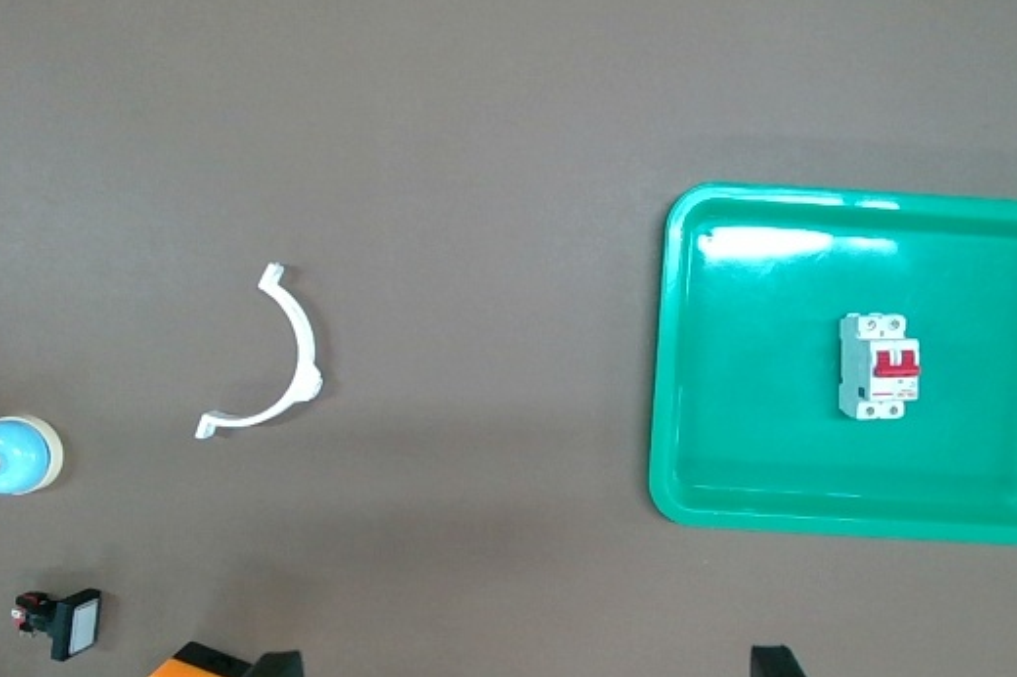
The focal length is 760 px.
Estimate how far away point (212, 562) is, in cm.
63.0
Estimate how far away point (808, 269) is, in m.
0.595
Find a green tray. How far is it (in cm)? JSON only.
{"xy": [748, 435], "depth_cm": 61.1}
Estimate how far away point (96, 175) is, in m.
0.594
